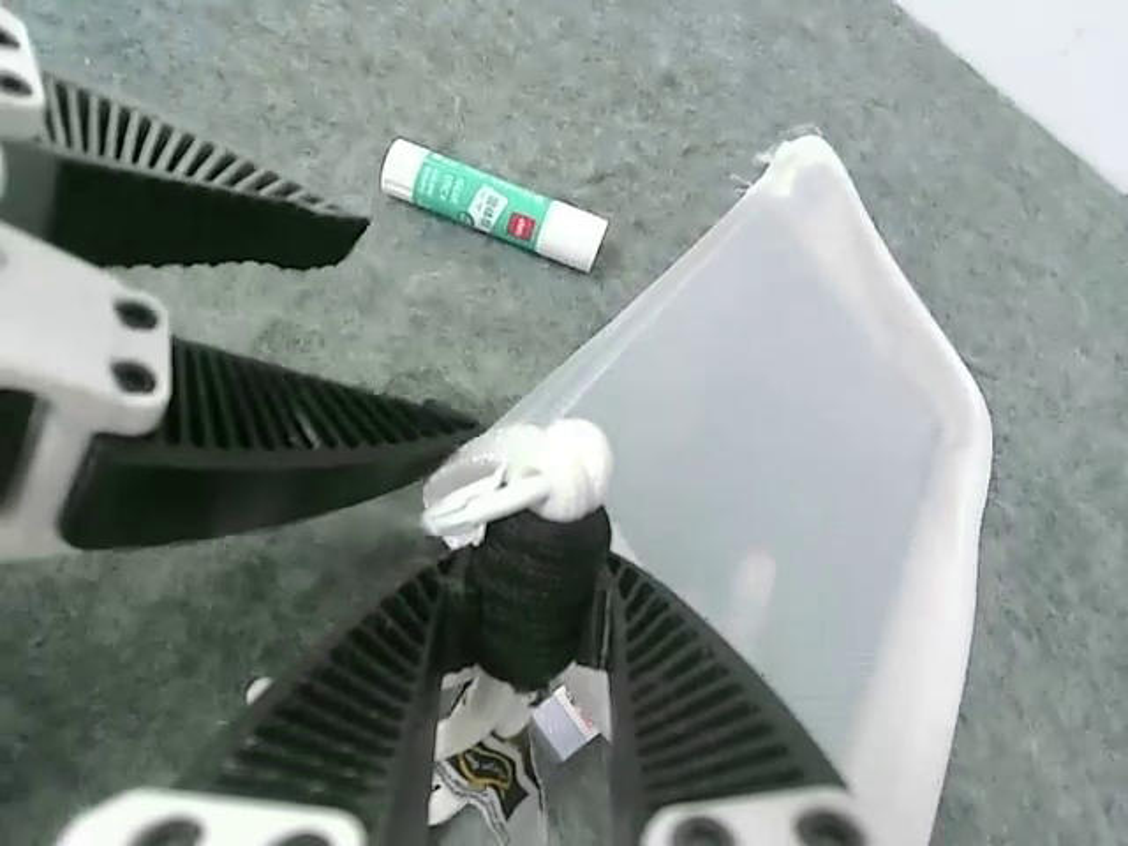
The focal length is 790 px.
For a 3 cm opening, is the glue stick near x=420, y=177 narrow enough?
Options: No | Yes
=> Yes
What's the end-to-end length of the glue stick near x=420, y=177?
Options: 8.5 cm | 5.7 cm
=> 8.5 cm
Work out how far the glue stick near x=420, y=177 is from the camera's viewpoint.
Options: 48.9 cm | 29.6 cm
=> 29.6 cm
